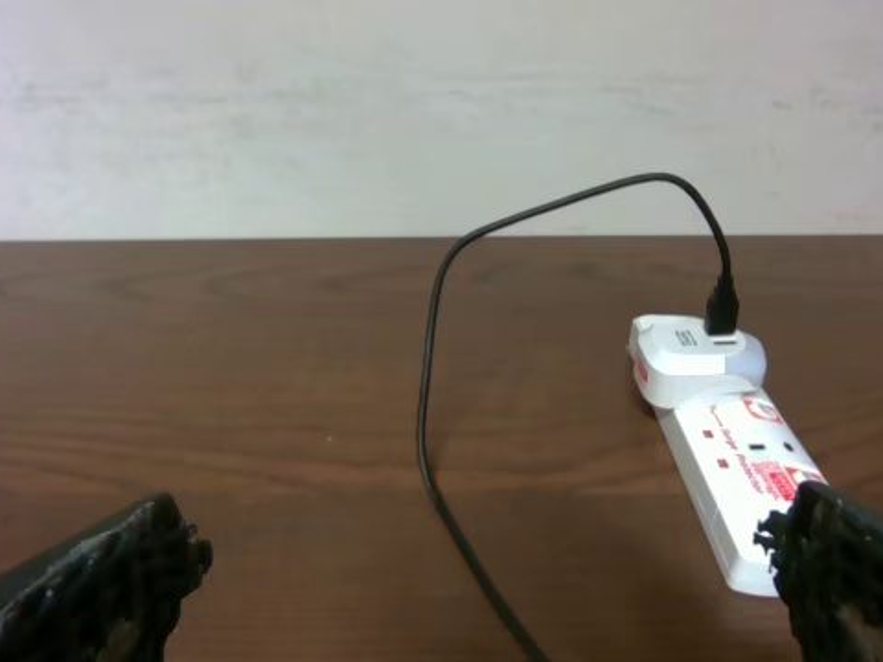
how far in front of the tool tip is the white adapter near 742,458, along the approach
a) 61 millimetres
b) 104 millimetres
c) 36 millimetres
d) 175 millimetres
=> d
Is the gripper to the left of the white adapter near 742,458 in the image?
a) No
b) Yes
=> b
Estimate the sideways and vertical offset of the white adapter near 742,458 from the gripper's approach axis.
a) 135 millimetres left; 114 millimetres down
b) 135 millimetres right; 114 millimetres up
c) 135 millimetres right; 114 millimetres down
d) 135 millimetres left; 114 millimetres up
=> c
